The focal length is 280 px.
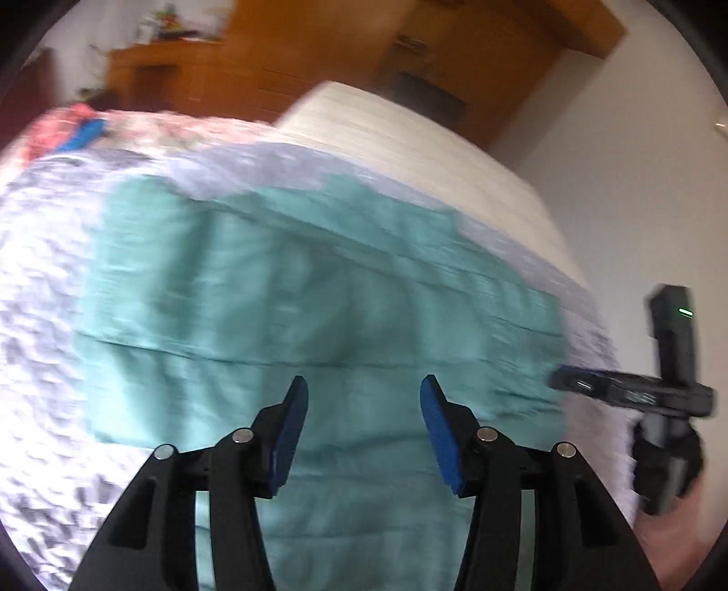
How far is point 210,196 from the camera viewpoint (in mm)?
243

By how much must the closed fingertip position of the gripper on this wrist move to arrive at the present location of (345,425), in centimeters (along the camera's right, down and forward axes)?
(-1.3, 5.1, 6.2)

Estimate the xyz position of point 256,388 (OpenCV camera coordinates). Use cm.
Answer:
(-7.5, 5.5, 17.9)

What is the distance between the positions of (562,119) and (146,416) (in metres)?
2.46

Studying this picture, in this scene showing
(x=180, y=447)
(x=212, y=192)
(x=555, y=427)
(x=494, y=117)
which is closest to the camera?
(x=180, y=447)

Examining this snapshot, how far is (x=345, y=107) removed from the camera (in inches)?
22.98

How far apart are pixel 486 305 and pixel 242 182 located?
13.23 inches

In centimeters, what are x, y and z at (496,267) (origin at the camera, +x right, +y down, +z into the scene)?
(21.6, -6.8, 41.4)

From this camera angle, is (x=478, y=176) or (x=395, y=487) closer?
(x=395, y=487)

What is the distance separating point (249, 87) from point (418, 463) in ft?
7.10

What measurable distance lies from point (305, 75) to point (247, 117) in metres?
0.53

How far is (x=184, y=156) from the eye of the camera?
0.699 ft

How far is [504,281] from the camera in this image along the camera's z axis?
1.313 ft

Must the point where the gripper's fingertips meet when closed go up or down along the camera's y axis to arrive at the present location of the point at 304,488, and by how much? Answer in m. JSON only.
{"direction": "down", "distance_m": 0.085}

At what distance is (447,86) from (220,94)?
6.011 feet

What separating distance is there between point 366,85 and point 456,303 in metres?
1.81

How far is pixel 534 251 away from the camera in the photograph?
56.2cm

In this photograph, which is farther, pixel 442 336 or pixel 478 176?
pixel 478 176

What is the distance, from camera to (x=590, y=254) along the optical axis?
1059 mm

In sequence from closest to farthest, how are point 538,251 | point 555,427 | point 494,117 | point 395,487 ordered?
point 395,487
point 555,427
point 538,251
point 494,117

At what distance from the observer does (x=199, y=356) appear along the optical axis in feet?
0.57

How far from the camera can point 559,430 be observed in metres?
0.30

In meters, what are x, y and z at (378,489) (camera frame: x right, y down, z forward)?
(0.011, 0.131, 0.172)

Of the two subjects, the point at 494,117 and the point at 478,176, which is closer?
the point at 478,176

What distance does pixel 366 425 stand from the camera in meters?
0.20

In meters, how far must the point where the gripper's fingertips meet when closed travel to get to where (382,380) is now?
0.10

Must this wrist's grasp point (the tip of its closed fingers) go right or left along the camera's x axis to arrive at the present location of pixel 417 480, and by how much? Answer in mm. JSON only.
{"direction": "right", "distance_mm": 43}
